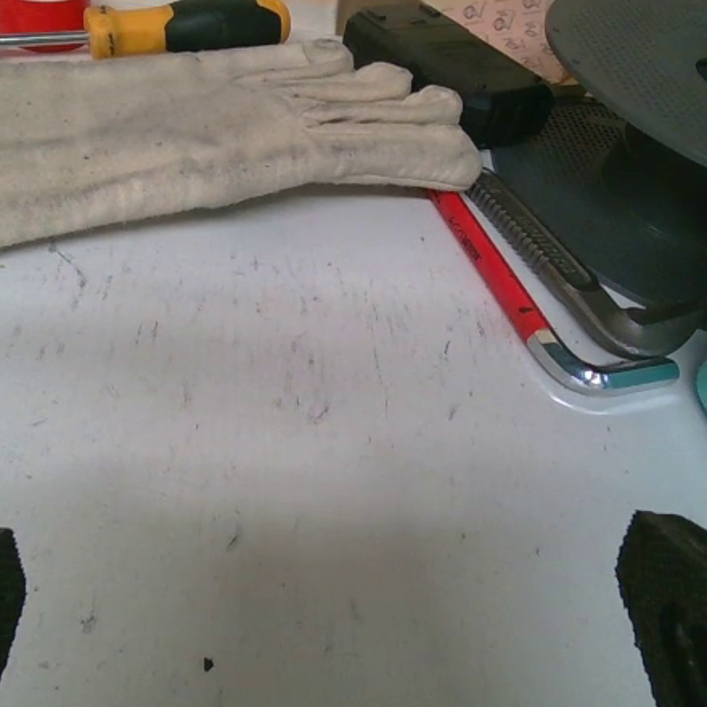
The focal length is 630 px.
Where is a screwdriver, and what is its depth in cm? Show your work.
Location: (209, 20)
Edges: (101, 6), (105, 57)
Size in the image = √((105 - 101)² + (57 - 6)²) = 51 px
True size ≈ 2.4 cm
Depth = focal length × true size / size in the image = 630 × 2.4 / 51 = 29.6 cm
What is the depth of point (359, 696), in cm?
15.0
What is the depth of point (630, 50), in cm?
27.7
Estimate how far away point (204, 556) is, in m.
0.166
